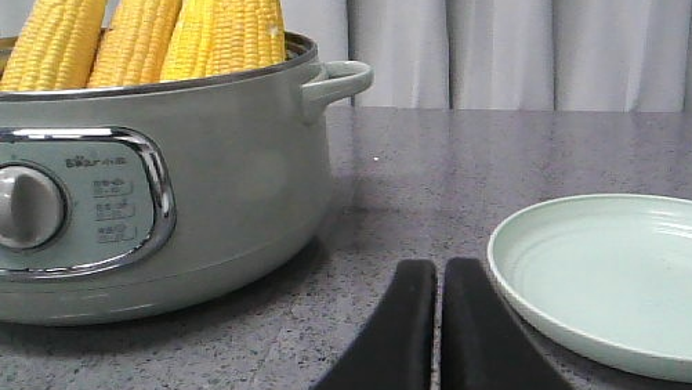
Query: The light green plate located at (667, 288): nearer than 60 cm to the end effector's fingertips?
Result: Yep
Query: How far apart sideways are the gripper tips and the corn located at (53, 53), and in what direction? Use centimetres.
Result: 25.0 cm to the left
Query: Say the depth of the corn located at (53, 53). Use centimetres.
Result: Roughly 45.0 cm
